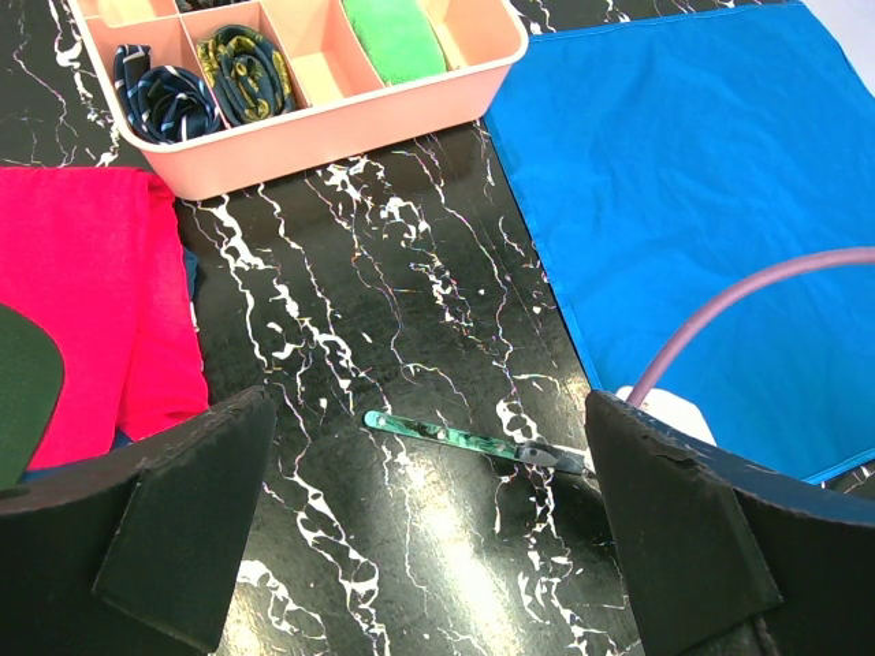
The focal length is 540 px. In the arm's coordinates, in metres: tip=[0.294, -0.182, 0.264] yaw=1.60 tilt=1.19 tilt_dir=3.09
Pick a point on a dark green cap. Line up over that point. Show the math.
Dark green cap: pixel (21, 397)
Spot straight below the gripper: (365, 466)
Error right in the image: about -0.210 m
Error up in the image: about 0.032 m
Image right, in the arm's axes = (cos(yaw), sin(yaw)) = (cos(1.60), sin(1.60)) = (-0.029, 1.000)
Image up, in the arm's axes = (-sin(yaw), cos(yaw)) = (-1.000, -0.029)
Move = error right * image right + error up * image up = -0.210 * (-0.029, 1.000) + 0.032 * (-1.000, -0.029) = (-0.026, -0.211) m
Goal = tip + move = (0.294, -0.182) + (-0.026, -0.211) = (0.268, -0.393) m
Distance to move = sqrt((-0.026)^2 + (-0.211)^2) = 0.213 m
Lined up already (within 0.02 m)? 0.213 >= 0.02, so no
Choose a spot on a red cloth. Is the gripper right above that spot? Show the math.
Red cloth: pixel (82, 301)
Spot straight below the gripper: (365, 466)
Error right in the image: about -0.193 m
Error up in the image: about 0.098 m
Image right, in the arm's axes = (cos(yaw), sin(yaw)) = (cos(1.60), sin(1.60)) = (-0.029, 1.000)
Image up, in the arm's axes = (-sin(yaw), cos(yaw)) = (-1.000, -0.029)
Move = error right * image right + error up * image up = -0.193 * (-0.029, 1.000) + 0.098 * (-1.000, -0.029) = (-0.092, -0.196) m
Goal = tip + move = (0.294, -0.182) + (-0.092, -0.196) = (0.202, -0.378) m
Distance to move = sqrt((-0.092)^2 + (-0.196)^2) = 0.217 m
Lined up (within 0.02 m)? 0.217 >= 0.02, so no
